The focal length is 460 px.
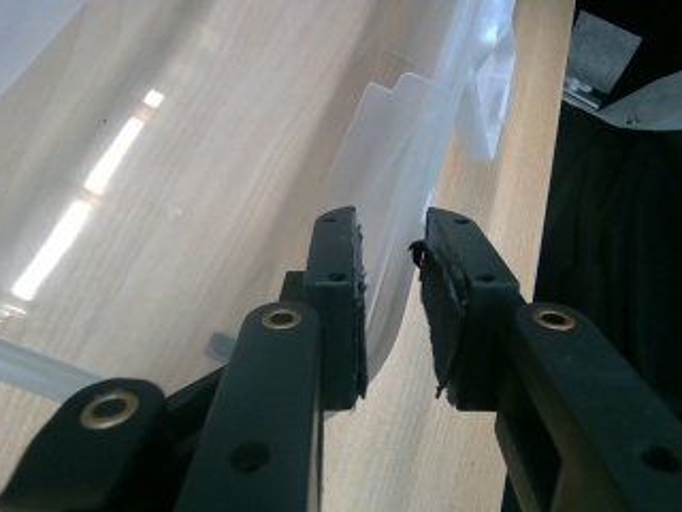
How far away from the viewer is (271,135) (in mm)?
224

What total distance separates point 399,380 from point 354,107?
0.14 meters

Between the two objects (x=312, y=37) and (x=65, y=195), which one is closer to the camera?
(x=65, y=195)

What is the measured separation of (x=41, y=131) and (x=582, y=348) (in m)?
0.22

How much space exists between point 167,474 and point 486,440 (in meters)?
0.17

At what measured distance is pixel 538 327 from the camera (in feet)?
0.24

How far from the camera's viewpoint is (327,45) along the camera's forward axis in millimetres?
253

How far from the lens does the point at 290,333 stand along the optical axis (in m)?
0.07

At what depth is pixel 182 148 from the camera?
210mm

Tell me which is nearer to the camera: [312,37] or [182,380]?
[182,380]

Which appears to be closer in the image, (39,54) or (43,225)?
(43,225)

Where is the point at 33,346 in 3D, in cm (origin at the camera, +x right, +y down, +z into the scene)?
(-10.9, 3.2, 16.8)

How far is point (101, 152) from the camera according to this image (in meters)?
0.20

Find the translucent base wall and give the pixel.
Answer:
(401,161)

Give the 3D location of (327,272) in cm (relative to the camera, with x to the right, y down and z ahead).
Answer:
(-0.3, 0.3, 8.9)

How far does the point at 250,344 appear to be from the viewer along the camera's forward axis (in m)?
0.07

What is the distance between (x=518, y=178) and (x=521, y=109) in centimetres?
5.0

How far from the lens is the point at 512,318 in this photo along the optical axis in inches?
2.99
